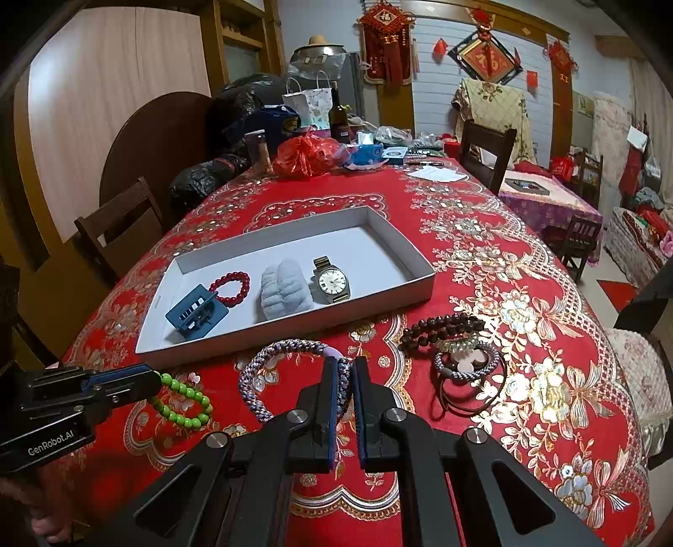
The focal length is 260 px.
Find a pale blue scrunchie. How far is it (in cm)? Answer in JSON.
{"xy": [286, 293], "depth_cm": 25.3}
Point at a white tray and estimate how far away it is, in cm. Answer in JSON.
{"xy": [386, 270], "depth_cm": 32.5}
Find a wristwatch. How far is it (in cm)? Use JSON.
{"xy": [330, 280], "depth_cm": 29.1}
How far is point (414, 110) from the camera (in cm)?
213.0
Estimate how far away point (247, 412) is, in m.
0.200
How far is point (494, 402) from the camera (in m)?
0.176
